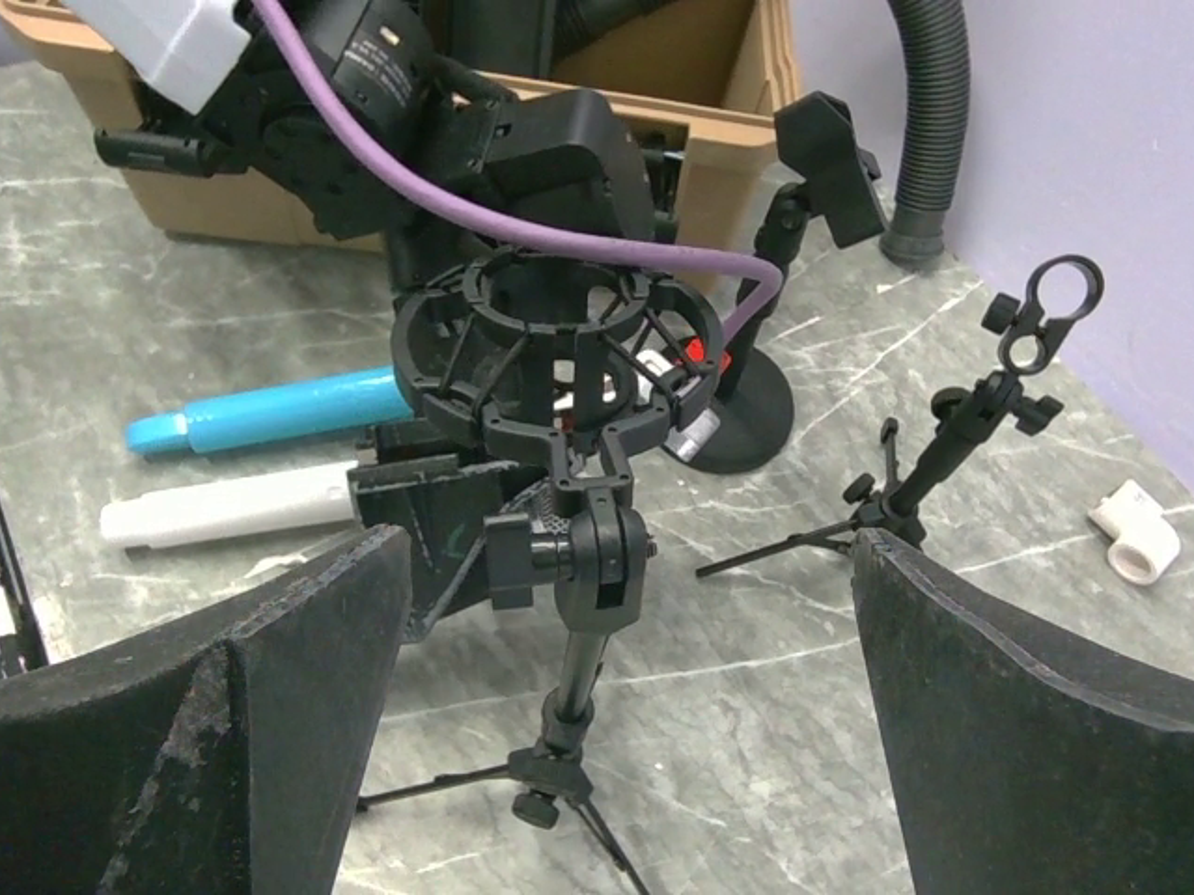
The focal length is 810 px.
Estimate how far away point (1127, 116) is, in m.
0.551
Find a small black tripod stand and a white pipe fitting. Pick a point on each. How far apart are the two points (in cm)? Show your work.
Small black tripod stand: at (577, 560), depth ~ 17.9 cm
White pipe fitting: at (1137, 539), depth ~ 54.3 cm
Difference in the image plane ~ 34.3 cm
Depth difference = 54.3 - 17.9 = 36.4 cm
Distance = sqrt(difference in the image plane**2 + depth difference**2) = sqrt(34.3**2 + 36.4**2) = 50.0 cm
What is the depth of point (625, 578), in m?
0.185
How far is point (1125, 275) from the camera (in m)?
0.597
